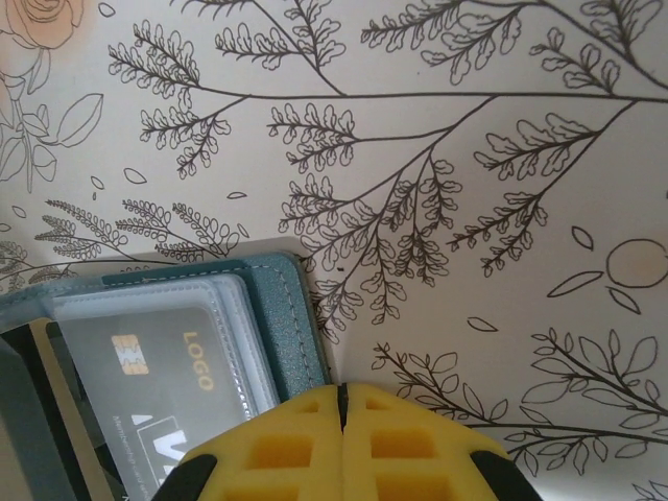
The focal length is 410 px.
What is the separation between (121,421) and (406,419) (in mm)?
79

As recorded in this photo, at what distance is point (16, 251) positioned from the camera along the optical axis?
12.4 cm

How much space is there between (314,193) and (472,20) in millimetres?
42

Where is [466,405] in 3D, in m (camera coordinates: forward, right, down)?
(0.085, 0.027, 0.033)

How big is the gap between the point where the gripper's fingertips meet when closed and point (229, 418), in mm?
28

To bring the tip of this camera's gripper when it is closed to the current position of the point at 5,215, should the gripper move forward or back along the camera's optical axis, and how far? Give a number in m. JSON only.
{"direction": "forward", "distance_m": 0.028}

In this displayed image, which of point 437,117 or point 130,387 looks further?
point 130,387

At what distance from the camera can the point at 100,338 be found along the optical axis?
0.332ft

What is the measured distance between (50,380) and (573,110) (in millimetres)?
134

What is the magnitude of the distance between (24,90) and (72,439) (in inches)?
3.70

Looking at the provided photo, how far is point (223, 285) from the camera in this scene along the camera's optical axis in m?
0.088

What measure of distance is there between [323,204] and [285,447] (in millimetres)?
47

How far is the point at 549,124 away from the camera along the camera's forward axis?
0.219ft

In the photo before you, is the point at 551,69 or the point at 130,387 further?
the point at 130,387

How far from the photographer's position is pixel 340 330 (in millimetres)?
91

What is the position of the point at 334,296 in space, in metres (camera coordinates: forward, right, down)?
(0.089, -0.001, 0.010)

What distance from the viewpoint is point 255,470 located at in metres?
0.060

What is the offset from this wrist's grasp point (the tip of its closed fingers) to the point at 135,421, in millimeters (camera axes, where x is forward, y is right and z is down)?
(12, -54, 9)

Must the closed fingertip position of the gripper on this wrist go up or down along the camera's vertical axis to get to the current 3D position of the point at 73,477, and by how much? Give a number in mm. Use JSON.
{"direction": "down", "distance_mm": 26}

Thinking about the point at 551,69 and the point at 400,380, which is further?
the point at 400,380

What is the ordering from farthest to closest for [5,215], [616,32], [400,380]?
[5,215]
[400,380]
[616,32]

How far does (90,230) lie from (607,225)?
0.121 metres

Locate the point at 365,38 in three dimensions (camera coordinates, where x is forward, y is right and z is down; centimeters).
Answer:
(7.3, 0.5, -3.8)

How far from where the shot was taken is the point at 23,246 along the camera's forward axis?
0.401ft

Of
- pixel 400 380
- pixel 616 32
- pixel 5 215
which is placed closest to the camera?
pixel 616 32

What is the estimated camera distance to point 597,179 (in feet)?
0.218

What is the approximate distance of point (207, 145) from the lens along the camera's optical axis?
9.0cm
